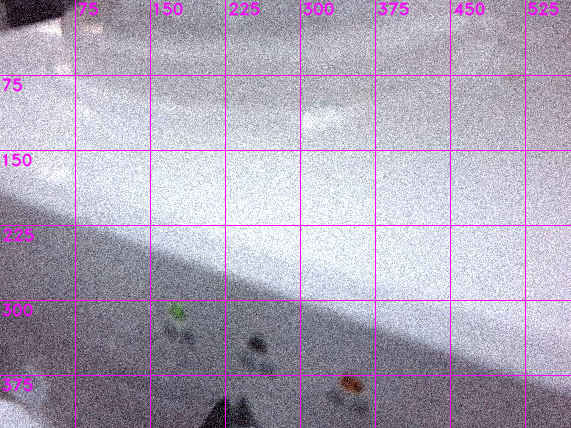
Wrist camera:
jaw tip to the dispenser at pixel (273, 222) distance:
1.6 inches
